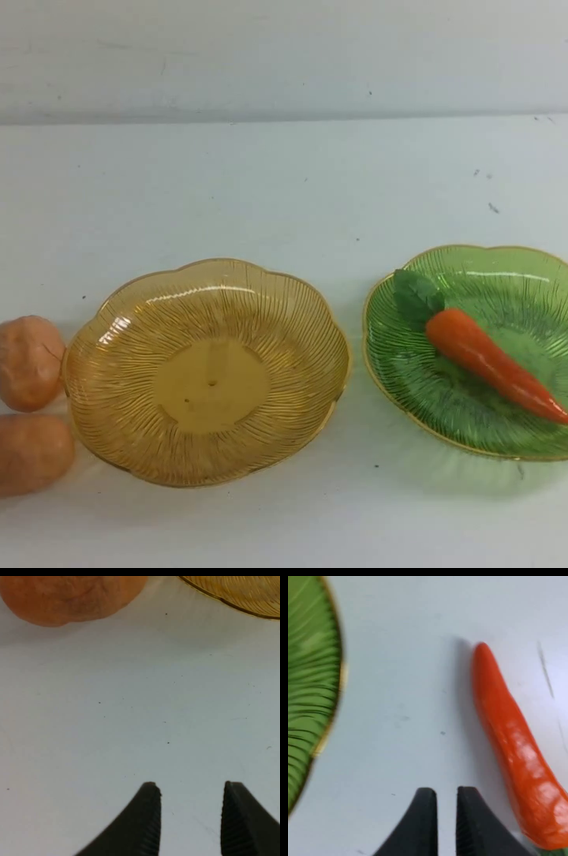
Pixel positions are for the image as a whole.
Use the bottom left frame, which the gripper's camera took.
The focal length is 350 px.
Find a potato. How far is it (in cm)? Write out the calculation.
Location: (70, 595)
Endpoints: (4, 601), (131, 601)
Size in pixels = 131 - 4 = 127 px
True size ≈ 7.7 cm
Depth = focal length × true size / size in pixels = 350 × 7.7 / 127 = 21.2 cm
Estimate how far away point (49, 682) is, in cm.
25.3
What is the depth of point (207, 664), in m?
0.287
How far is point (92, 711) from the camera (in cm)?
26.0
